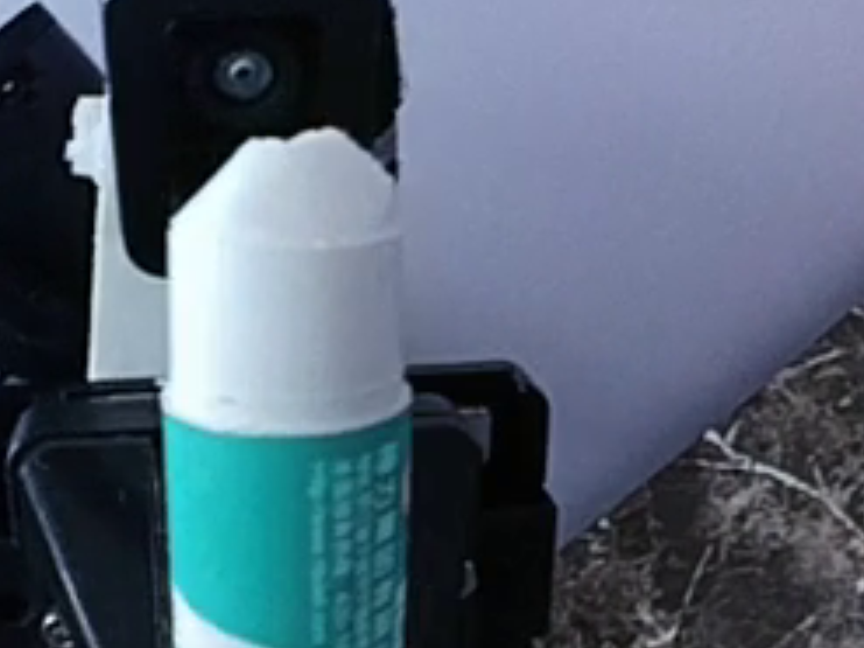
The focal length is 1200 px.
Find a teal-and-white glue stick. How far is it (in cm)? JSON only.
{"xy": [285, 362], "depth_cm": 9.9}
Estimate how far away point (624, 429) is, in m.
0.738
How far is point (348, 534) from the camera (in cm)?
10.3
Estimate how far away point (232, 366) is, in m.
0.100
